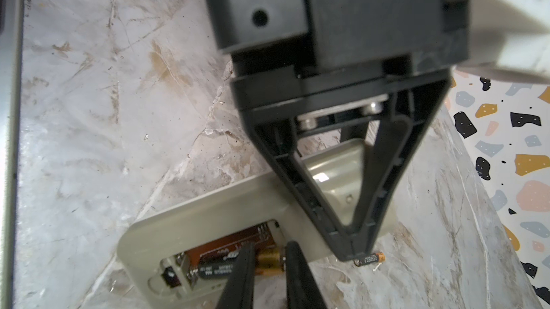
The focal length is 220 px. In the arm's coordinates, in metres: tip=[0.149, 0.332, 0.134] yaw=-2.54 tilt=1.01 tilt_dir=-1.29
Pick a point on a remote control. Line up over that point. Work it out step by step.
Remote control: at (215, 216)
Where the gripper would land: (260, 253)
Error right in the image ≈ -0.021 m
Error up in the image ≈ 0.015 m
Image right, in the arm's axes = (cos(yaw), sin(yaw)) = (cos(-2.54), sin(-2.54)) = (-0.824, -0.566)
Image up, in the arm's axes = (-sin(yaw), cos(yaw)) = (0.566, -0.824)
Move = error right × image right + error up × image up = -0.021 × (-0.824, -0.566) + 0.015 × (0.566, -0.824) = (0.026, 0.000) m
Goal = tip + move = (0.149, 0.332) + (0.026, 0.000) = (0.175, 0.332) m
Length of the move = √(0.026² + 0.000²) = 0.026 m
Lined up before the move (within 0.02 m)? 0.026 ≥ 0.02, so no
